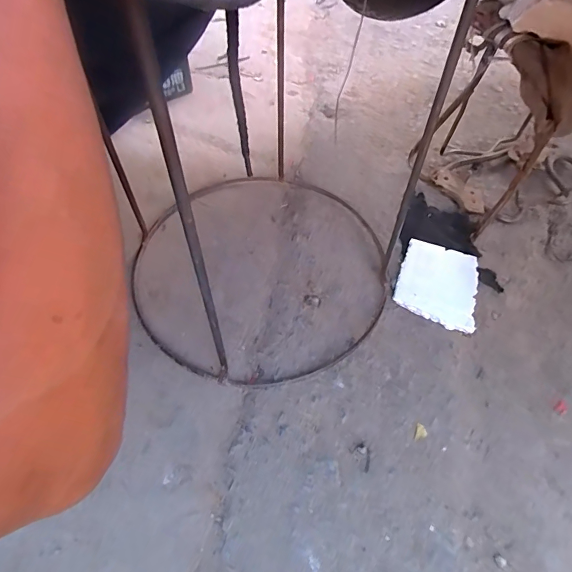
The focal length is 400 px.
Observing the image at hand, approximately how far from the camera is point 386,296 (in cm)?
52.6

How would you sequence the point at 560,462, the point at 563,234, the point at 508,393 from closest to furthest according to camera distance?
the point at 560,462
the point at 508,393
the point at 563,234

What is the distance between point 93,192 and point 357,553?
1.254ft

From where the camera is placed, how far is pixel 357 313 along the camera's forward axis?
1.677 feet

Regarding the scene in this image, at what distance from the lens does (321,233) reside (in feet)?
1.911

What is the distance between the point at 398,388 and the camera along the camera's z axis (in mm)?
461

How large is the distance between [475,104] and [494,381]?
56.6 cm

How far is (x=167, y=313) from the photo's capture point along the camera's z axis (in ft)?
1.642

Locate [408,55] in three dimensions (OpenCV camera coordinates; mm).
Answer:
(266, -498, 857)

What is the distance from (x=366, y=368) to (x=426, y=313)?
0.364 ft

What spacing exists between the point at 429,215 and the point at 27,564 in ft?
2.060

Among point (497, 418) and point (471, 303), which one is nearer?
point (497, 418)

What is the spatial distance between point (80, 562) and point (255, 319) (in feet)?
0.960

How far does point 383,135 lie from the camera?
70.8cm

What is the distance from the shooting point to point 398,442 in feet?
1.400

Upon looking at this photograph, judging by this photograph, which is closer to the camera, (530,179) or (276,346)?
(276,346)

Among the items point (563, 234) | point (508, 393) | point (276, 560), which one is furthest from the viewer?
point (563, 234)

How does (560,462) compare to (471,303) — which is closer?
(560,462)

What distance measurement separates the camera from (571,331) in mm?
511

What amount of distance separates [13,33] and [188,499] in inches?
15.64

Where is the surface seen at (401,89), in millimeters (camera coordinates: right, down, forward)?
(229, -387, 781)

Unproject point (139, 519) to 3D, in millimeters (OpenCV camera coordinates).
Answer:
(-140, 224, 379)

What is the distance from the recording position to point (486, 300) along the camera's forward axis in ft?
1.736
